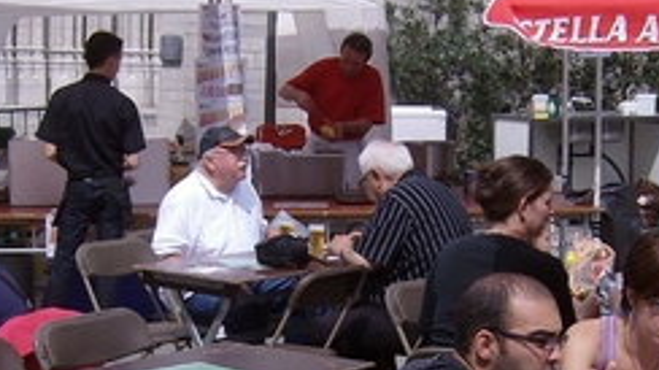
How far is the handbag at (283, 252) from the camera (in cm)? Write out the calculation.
Opposite edges: (255, 252), (308, 252)
True size ≈ 24.5 cm
Size in the image = 308 - 255 = 53 px
Focal length ≈ 1680 px
Distance = focal length * true size / size in the image = 1680 * 24.5 / 53 = 776.6 cm
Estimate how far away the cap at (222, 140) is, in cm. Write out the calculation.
Opposite edges: (197, 149), (247, 137)
True size ≈ 23.8 cm
Size in the image = sqrt((247 - 197)^2 + (149 - 137)^2) = 51 px
Distance = focal length * true size / size in the image = 1680 * 23.8 / 51 = 784.0 cm
